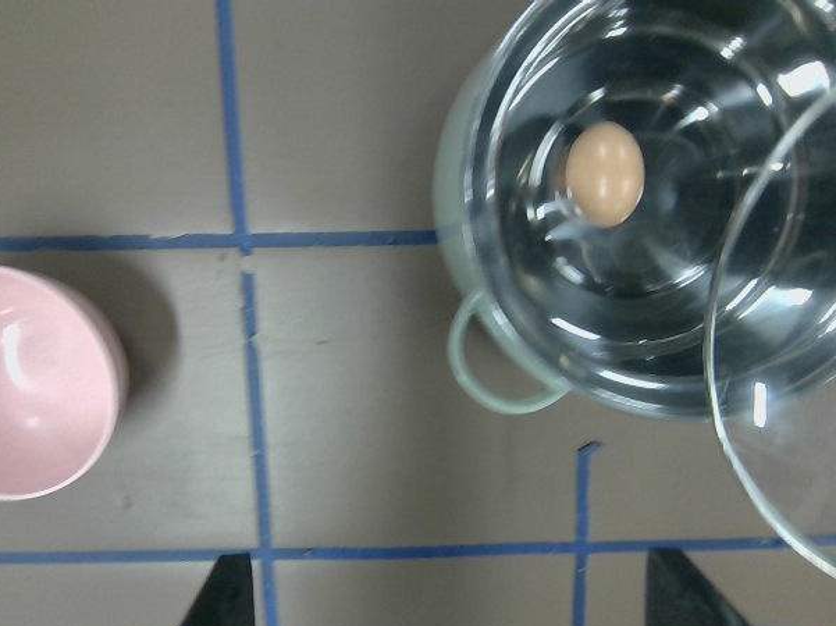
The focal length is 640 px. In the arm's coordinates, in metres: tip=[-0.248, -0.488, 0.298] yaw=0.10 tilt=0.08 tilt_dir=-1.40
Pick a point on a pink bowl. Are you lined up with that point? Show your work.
Pink bowl: at (36, 372)
Spot straight below the gripper: (410, 340)
Gap right in the picture ≈ -0.263 m
Gap up in the picture ≈ -0.019 m
Picture right, in the arm's axes = (cos(yaw), sin(yaw)) = (cos(0.10), sin(0.10)) = (0.995, 0.100)
Picture up, in the arm's axes = (-sin(yaw), cos(yaw)) = (-0.100, 0.995)
Move = gap right * picture right + gap up * picture up = -0.263 * (0.995, 0.100) + (-0.019) * (-0.100, 0.995) = (-0.260, -0.045) m
New position = tip + move = (-0.248, -0.488) + (-0.260, -0.045) = (-0.508, -0.533) m
Distance to move = sqrt((-0.260)^2 + (-0.045)^2) = 0.264 m
Lined up (within 0.02 m)? 0.264 >= 0.02, so no
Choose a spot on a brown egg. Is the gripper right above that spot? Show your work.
Brown egg: at (605, 163)
Spot straight below the gripper: (410, 340)
Gap right in the picture ≈ 0.106 m
Gap up in the picture ≈ 0.115 m
Picture right, in the arm's axes = (cos(yaw), sin(yaw)) = (cos(0.10), sin(0.10)) = (0.995, 0.100)
Picture up, in the arm's axes = (-sin(yaw), cos(yaw)) = (-0.100, 0.995)
Move = gap right * picture right + gap up * picture up = 0.106 * (0.995, 0.100) + 0.115 * (-0.100, 0.995) = (0.094, 0.125) m
New position = tip + move = (-0.248, -0.488) + (0.094, 0.125) = (-0.154, -0.363) m
Distance to move = sqrt(0.094^2 + 0.125^2) = 0.156 m
Lined up (within 0.02 m)? 0.156 >= 0.02, so no
